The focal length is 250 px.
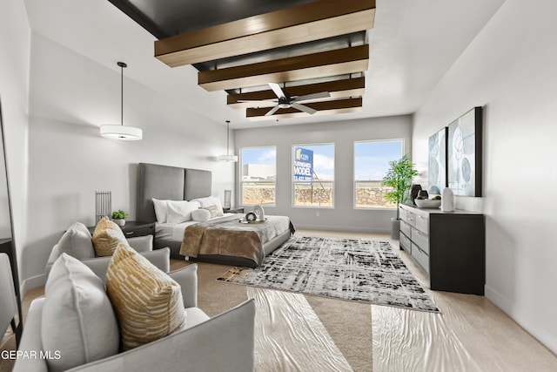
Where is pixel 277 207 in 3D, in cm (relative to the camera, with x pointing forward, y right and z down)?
(714, -4, 61)

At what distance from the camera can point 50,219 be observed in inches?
119

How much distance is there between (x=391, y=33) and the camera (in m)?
2.75

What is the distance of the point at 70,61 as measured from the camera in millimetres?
3219

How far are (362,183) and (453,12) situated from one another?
4279 mm

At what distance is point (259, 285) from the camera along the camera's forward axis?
9.59 ft

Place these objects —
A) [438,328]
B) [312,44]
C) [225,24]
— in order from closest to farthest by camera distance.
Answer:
1. [438,328]
2. [225,24]
3. [312,44]

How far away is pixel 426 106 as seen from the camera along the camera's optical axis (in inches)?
190

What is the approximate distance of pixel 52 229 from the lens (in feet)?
10.0

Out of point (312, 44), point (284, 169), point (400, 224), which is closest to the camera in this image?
point (312, 44)

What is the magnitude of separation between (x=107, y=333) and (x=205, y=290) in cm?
210

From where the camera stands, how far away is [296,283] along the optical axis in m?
2.96

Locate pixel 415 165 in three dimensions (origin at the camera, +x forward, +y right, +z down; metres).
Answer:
(5.64, 3.04, -0.44)

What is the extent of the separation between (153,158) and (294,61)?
3037 millimetres

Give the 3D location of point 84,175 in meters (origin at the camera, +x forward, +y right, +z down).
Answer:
(3.42, -2.60, -0.14)

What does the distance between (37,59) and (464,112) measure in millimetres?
5111

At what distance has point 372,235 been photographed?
19.1ft

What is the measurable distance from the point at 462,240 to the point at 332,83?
8.83 ft

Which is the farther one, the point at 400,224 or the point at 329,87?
the point at 400,224

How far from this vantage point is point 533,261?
2000 millimetres

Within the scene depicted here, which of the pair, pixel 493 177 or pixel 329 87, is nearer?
pixel 493 177

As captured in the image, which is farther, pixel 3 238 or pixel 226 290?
pixel 226 290

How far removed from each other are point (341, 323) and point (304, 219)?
471cm
